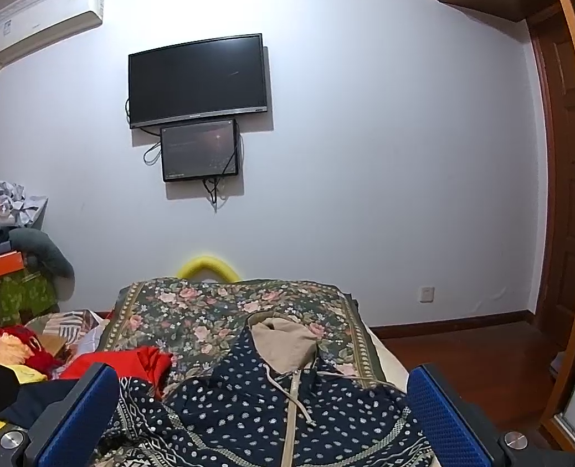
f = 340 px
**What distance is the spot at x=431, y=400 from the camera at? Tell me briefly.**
In camera coordinates, the spot at x=431, y=400 has a depth of 9.6 centimeters.

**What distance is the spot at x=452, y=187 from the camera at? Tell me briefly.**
In camera coordinates, the spot at x=452, y=187 has a depth of 176.3 centimeters.

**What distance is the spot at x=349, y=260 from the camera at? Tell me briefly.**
In camera coordinates, the spot at x=349, y=260 has a depth of 181.3 centimeters.

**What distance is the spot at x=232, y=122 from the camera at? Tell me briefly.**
In camera coordinates, the spot at x=232, y=122 has a depth of 160.3 centimeters.

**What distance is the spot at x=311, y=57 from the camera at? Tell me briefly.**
In camera coordinates, the spot at x=311, y=57 has a depth of 163.1 centimeters.

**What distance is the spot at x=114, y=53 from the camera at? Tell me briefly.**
In camera coordinates, the spot at x=114, y=53 has a depth of 158.0 centimeters.

